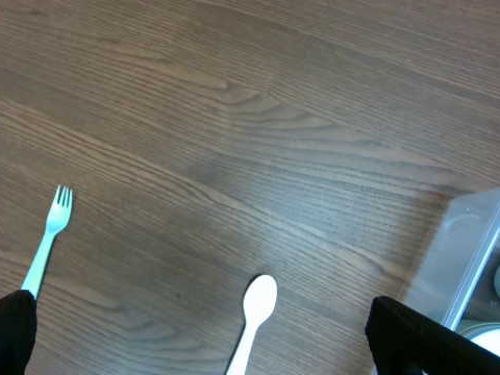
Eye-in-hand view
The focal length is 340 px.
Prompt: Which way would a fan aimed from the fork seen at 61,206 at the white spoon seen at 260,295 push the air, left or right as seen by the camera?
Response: right

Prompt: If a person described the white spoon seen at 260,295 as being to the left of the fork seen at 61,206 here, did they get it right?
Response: no

